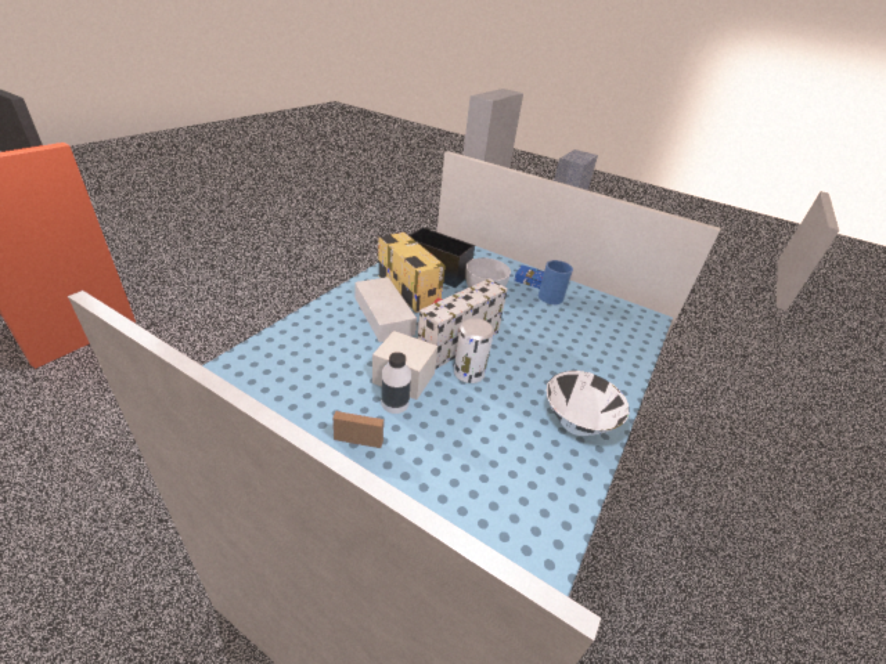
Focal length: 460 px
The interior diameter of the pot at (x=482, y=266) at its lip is 11.4 cm.
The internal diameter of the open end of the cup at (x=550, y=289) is 6.1 cm.
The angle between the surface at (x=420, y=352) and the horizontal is 0 deg.
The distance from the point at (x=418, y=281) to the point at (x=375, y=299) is 10.8 cm.
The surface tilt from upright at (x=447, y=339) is 0 deg.
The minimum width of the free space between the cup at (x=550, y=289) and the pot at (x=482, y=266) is 8.5 cm.
